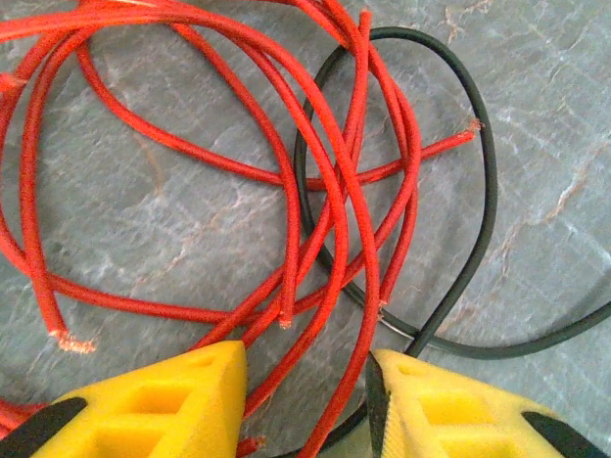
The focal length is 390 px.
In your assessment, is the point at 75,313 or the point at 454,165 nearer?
the point at 75,313

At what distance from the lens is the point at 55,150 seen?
96 millimetres

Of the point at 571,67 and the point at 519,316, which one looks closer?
the point at 519,316

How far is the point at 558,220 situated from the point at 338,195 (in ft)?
0.252

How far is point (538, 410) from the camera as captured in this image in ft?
0.208

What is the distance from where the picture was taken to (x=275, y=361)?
9.6 centimetres

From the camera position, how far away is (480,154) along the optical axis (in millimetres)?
119

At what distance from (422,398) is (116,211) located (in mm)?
82

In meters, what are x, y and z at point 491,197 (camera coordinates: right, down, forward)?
(0.051, -0.009, 0.106)

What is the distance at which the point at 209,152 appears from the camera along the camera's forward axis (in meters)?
0.102

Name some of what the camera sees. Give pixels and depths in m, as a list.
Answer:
- bench (540, 140): 0.126 m

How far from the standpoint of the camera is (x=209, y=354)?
0.087 metres

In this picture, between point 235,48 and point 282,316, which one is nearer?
point 282,316

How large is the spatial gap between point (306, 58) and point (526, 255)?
3.50 inches

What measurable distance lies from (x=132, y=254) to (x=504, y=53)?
0.134 m

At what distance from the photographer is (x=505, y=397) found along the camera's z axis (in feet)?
0.222

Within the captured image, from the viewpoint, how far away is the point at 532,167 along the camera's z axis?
4.85 inches

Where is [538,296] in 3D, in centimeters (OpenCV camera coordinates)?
(6.9, 2.0, 11.4)
